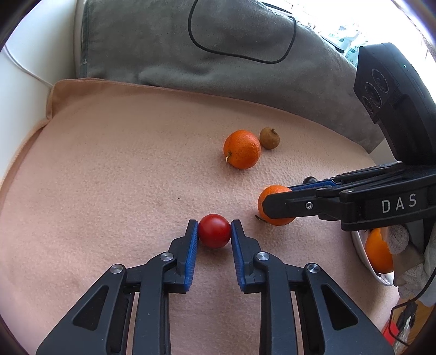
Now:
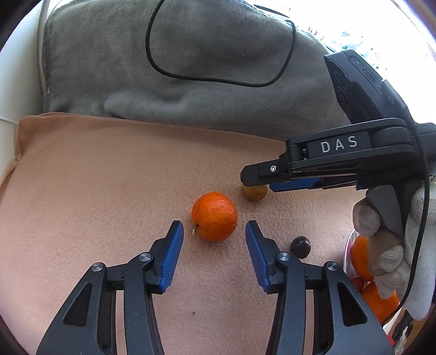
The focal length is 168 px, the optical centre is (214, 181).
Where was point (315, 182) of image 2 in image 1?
moved
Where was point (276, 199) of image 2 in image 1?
[287, 151]
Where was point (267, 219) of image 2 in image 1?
[281, 162]
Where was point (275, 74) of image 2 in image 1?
[281, 56]
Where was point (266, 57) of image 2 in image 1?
[274, 43]
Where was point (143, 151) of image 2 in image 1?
[177, 109]
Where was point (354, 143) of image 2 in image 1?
moved
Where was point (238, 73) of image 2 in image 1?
[253, 54]
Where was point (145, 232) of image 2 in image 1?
[185, 161]
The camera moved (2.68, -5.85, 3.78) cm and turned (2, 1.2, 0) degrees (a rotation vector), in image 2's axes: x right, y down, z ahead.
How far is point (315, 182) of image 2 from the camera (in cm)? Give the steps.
In image 1: it moved, so can't triangulate
Depth ~ 14.8 cm
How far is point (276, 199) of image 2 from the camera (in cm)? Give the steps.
In image 1: (287, 151)
Lens distortion: too large to triangulate
Depth ~ 19.5 cm
